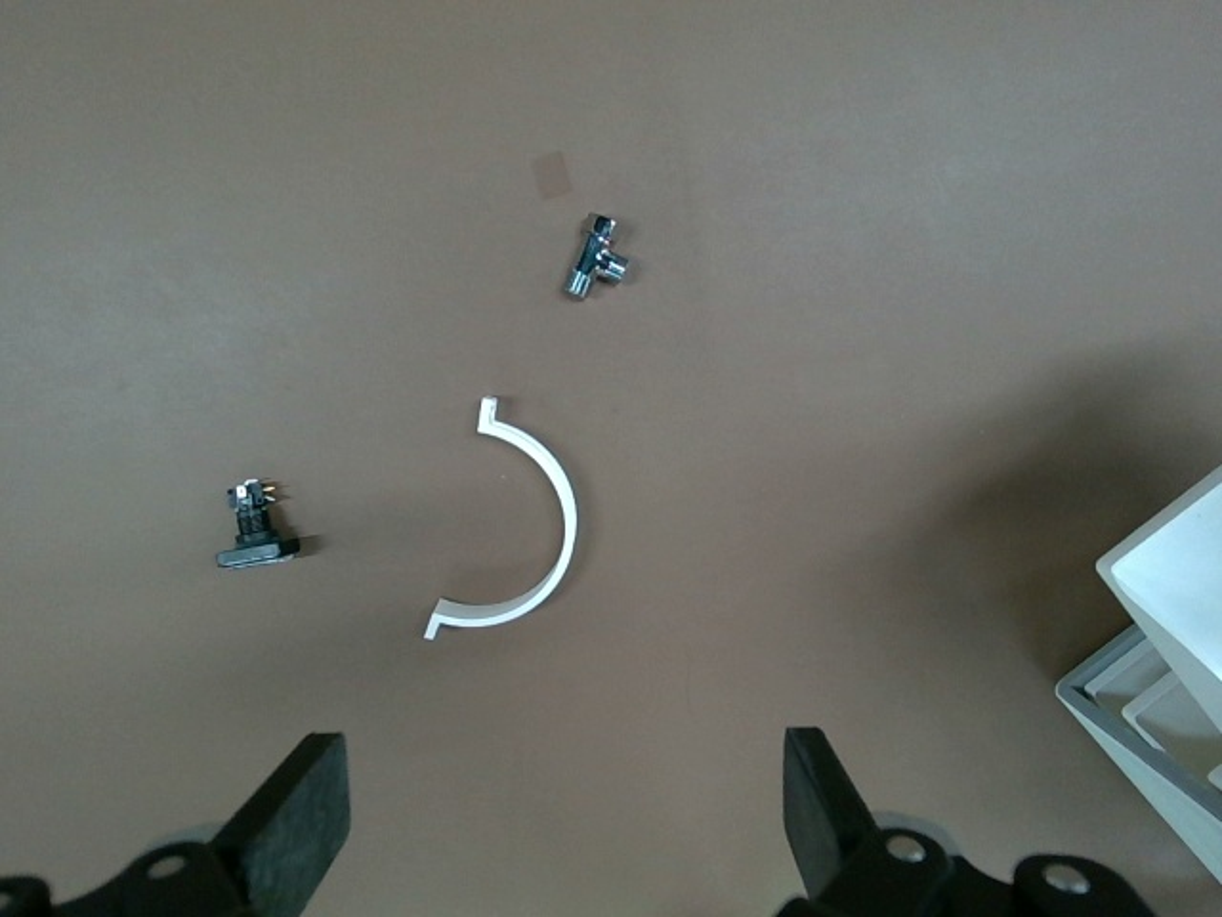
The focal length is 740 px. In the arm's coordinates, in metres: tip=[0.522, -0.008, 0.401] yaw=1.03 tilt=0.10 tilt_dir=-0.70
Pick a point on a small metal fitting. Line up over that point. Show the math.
Small metal fitting: pixel (600, 262)
Going straight down, the gripper lands at: (612, 445)
Gap right in the picture ≈ -0.005 m
Gap up in the picture ≈ 0.135 m
Picture right, in the arm's axes = (cos(yaw), sin(yaw)) = (cos(1.03), sin(1.03)) = (0.515, 0.857)
Picture up, in the arm's axes = (-sin(yaw), cos(yaw)) = (-0.857, 0.515)
Move = gap right × picture right + gap up × picture up = -0.005 × (0.515, 0.857) + 0.135 × (-0.857, 0.515) = (-0.118, 0.065) m
New position = tip + move = (0.522, -0.008) + (-0.118, 0.065) = (0.404, 0.057) m
Distance to move = √((-0.118)² + 0.065²) = 0.135 m
Lined up before the move (within 0.02 m)? 0.135 ≥ 0.02, so no
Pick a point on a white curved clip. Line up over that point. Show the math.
White curved clip: pixel (451, 612)
Going straight down, the gripper lands at: (612, 445)
Gap right in the picture ≈ -0.128 m
Gap up in the picture ≈ -0.126 m
Picture right, in the arm's axes = (cos(yaw), sin(yaw)) = (cos(1.03), sin(1.03)) = (0.515, 0.857)
Picture up, in the arm's axes = (-sin(yaw), cos(yaw)) = (-0.857, 0.515)
Move = gap right × picture right + gap up × picture up = -0.128 × (0.515, 0.857) + (-0.126) × (-0.857, 0.515) = (0.042, -0.175) m
New position = tip + move = (0.522, -0.008) + (0.042, -0.175) = (0.564, -0.183) m
Distance to move = √(0.042² + (-0.175)²) = 0.180 m
Lined up before the move (within 0.02 m)? 0.180 ≥ 0.02, so no
